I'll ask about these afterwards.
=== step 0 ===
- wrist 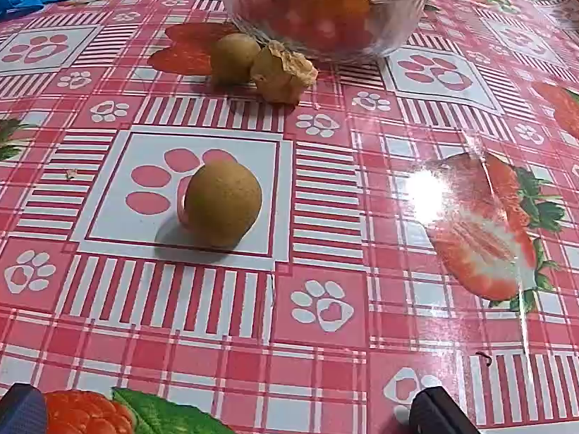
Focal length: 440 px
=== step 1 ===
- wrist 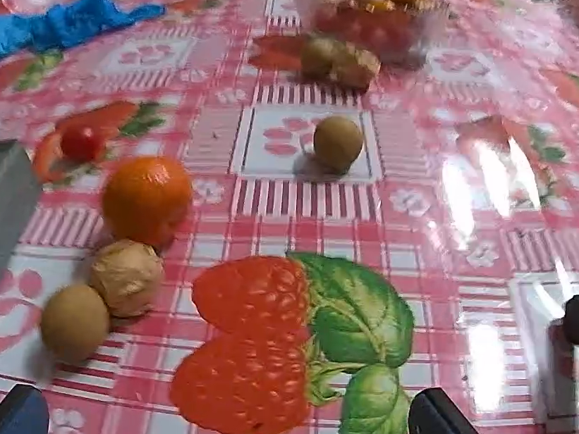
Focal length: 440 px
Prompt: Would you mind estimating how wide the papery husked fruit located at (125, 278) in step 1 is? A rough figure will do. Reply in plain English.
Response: 26 mm

